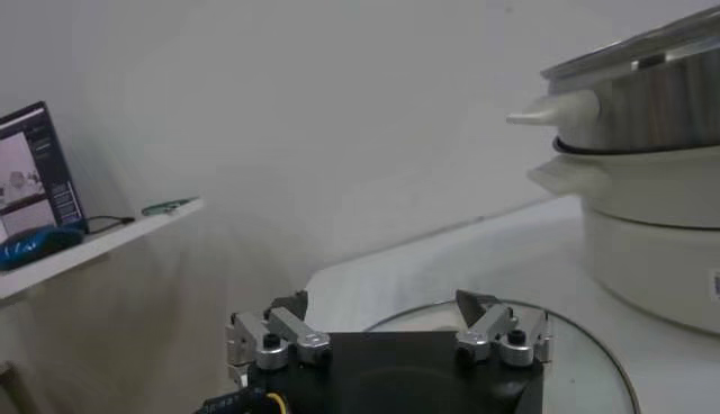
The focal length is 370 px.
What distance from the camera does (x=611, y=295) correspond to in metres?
0.349

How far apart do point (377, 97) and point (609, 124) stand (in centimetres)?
42.7

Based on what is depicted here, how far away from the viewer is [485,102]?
0.619 m

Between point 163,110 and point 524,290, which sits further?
point 163,110

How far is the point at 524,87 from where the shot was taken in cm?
60.4

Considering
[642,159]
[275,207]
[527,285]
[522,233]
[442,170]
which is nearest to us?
[642,159]

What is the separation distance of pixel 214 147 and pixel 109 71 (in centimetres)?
24.5

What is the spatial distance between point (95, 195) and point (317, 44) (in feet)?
1.851

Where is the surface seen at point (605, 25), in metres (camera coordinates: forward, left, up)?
(0.565, -0.374, 0.286)

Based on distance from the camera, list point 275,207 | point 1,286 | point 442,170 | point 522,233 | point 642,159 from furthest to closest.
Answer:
1. point 275,207
2. point 442,170
3. point 522,233
4. point 1,286
5. point 642,159

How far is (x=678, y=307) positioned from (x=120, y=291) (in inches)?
37.75

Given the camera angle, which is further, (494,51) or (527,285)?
(494,51)

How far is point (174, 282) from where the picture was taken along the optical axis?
0.797 m

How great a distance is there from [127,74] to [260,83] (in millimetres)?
265

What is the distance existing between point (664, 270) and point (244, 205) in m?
0.650

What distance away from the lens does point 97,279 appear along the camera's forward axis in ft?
2.694

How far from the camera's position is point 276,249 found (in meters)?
0.744

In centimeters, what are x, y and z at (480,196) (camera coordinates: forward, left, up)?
(66.2, -21.0, 2.5)

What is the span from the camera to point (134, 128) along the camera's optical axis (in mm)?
720

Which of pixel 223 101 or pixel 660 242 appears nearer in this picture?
pixel 660 242

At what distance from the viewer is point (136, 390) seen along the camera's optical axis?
88.2cm

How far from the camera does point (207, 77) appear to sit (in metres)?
0.674

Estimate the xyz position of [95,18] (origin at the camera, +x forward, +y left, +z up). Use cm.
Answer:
(67.5, 49.5, 35.4)
